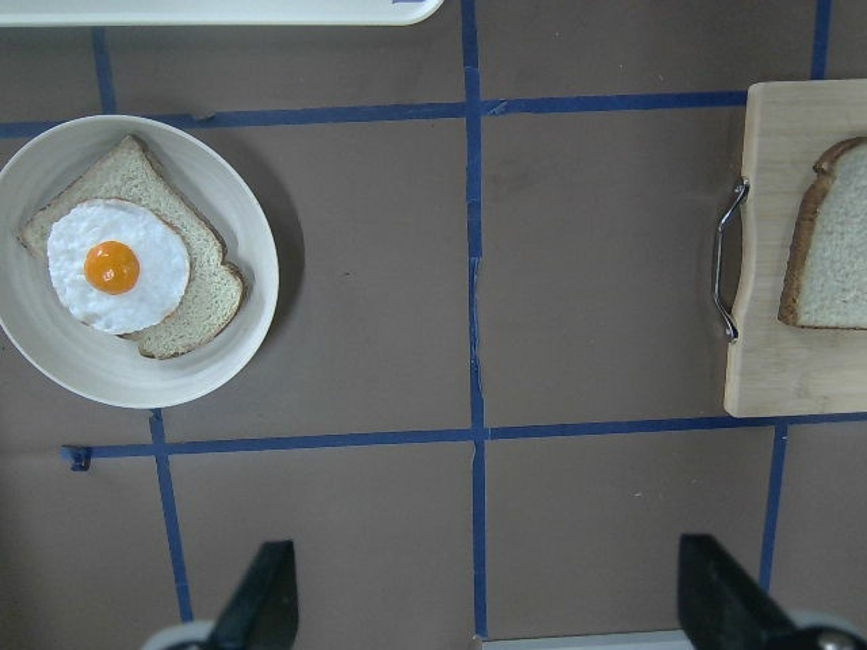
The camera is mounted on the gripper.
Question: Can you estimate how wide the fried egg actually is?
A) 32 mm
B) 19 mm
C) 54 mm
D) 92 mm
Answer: D

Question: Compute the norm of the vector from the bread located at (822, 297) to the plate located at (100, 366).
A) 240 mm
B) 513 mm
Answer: B

